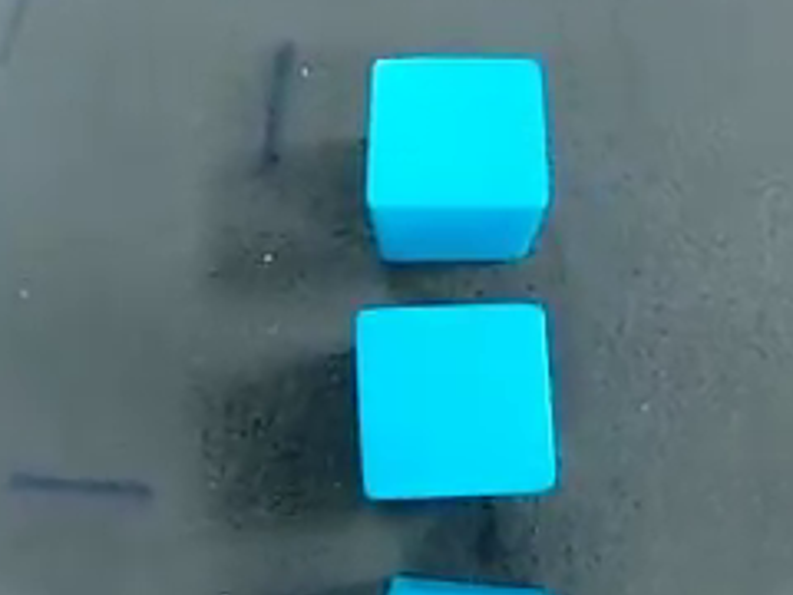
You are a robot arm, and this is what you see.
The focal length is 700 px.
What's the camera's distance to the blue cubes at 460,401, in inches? 4.2in.
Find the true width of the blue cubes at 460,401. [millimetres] 30mm.
